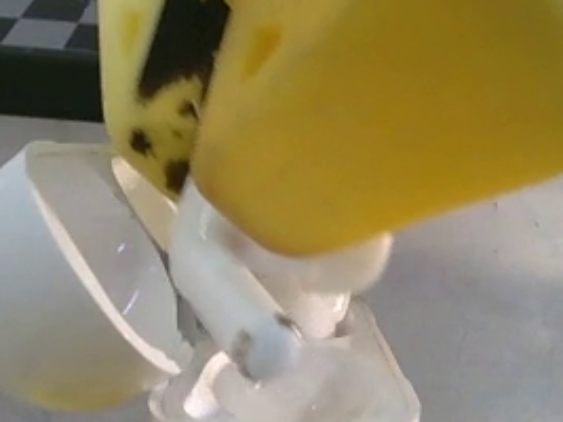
1. Work out how far the surface at (201, 290) is from the camera's viewpoint.
77 mm
2. Estimate the distance from the camera to the surface at (302, 117).
66 mm
3. what is distance of the surface at (311, 311) to the camera
80 mm
